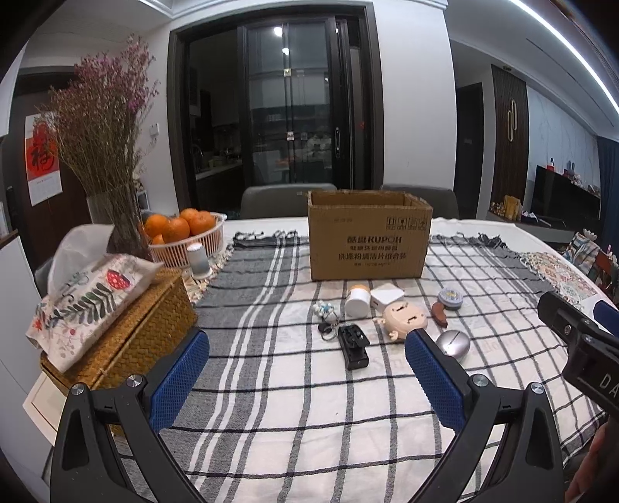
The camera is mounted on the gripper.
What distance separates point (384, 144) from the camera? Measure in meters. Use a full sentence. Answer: Looking through the camera, point (384, 144) is about 1.42 m away.
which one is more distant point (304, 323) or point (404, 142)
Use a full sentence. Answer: Depth comparison of point (304, 323) and point (404, 142): the farther is point (404, 142).
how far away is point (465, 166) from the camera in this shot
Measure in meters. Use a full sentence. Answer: The camera is separated from point (465, 166) by 2.66 m.
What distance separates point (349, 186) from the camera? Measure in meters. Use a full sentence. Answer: The distance from the camera to point (349, 186) is 1.69 m.
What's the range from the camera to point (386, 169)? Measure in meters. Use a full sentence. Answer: Point (386, 169) is at a depth of 1.50 m.
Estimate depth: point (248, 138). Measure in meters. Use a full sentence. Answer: Along the camera's viewing axis, point (248, 138) is 1.52 m out.
